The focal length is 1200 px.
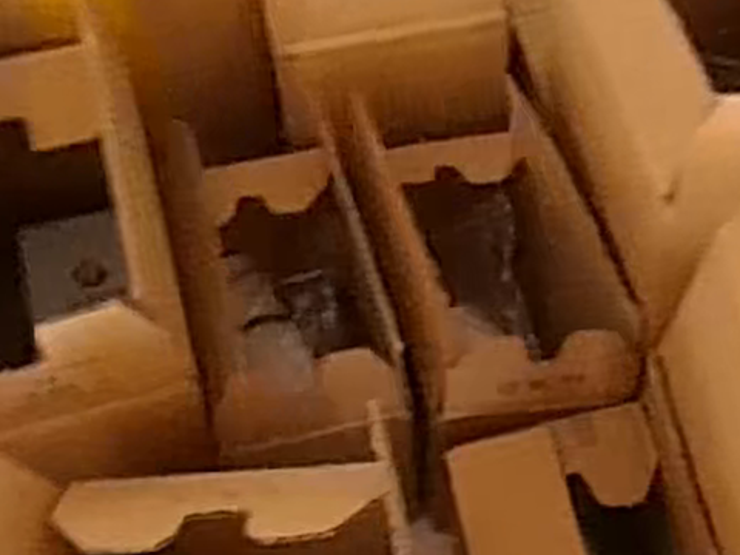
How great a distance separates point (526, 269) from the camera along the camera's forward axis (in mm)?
628

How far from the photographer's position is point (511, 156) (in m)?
0.636

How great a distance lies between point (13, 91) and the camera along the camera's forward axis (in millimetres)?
615

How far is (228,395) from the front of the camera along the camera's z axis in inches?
21.16

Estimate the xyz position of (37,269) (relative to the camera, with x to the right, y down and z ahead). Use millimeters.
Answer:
(-198, -4, 722)

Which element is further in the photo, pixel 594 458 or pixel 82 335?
pixel 594 458

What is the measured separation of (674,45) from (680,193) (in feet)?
0.425

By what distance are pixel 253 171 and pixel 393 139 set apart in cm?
7.6

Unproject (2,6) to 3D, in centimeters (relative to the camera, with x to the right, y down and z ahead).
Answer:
(-19.3, -14.1, 64.8)

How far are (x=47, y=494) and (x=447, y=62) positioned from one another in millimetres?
315

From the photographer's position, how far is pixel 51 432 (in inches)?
19.49

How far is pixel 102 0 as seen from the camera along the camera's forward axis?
0.622m

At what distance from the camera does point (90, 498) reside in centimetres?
45.1

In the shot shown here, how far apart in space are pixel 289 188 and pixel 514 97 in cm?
12.8

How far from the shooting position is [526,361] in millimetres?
531

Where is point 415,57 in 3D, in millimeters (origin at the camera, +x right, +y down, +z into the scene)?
(24, -112, 629)

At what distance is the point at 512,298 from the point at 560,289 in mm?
25

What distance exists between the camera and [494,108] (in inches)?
25.34

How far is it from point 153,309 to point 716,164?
0.225m
